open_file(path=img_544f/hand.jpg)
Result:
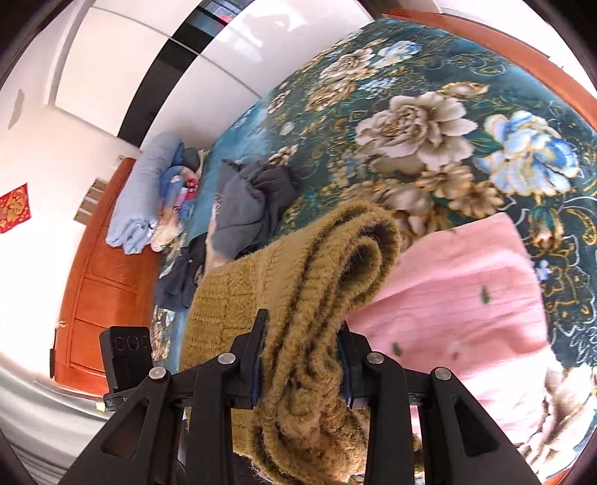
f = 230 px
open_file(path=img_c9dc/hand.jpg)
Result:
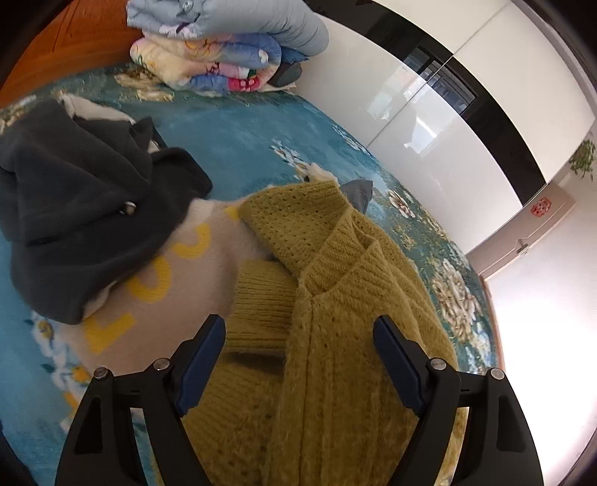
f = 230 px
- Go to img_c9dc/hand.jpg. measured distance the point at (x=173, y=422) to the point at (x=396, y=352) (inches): 3.4
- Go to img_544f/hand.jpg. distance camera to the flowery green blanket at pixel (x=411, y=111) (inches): 15.1
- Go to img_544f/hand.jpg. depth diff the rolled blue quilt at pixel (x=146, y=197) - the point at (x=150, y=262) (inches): -12.6
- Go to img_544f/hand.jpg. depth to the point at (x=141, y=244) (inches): 45.5
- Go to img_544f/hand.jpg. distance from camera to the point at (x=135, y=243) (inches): 44.0
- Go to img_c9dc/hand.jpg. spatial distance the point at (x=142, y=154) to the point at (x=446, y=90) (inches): 182.3
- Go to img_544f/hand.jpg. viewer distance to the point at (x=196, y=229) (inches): 40.0
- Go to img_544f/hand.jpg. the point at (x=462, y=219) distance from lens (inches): 10.5
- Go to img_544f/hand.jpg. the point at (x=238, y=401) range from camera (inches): 2.6
